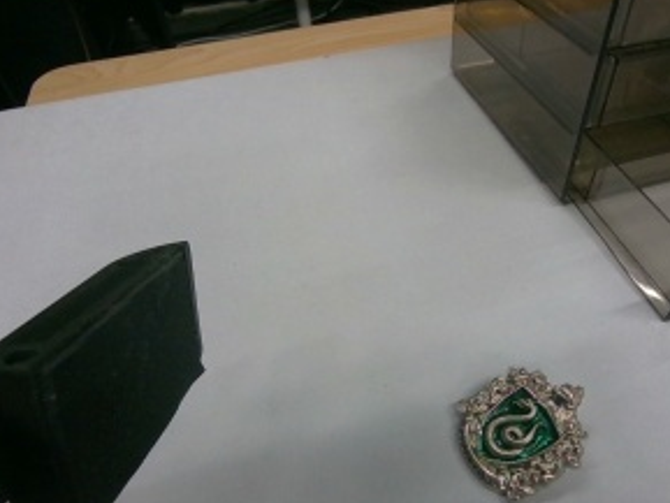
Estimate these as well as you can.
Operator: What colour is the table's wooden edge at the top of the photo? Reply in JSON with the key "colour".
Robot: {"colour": "light brown"}
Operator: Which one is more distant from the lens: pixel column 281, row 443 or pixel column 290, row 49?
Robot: I think pixel column 290, row 49.
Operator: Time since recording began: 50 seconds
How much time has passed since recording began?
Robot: 50 seconds
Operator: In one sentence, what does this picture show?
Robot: A pale tabletop holds an ornate crest badge with a snake on it and a smoky see-through drawer unit, with a dark object at the left edge.
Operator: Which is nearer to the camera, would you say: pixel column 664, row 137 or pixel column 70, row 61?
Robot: Pixel column 664, row 137 is closest.
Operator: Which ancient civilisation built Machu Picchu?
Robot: The Inca built Machu Picchu.
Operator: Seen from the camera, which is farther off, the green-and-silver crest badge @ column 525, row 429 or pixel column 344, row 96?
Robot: Pixel column 344, row 96, it's more distant.
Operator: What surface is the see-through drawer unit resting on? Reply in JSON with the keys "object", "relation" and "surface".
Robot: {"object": "see-through drawer unit", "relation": "on", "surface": "pale tabletop"}
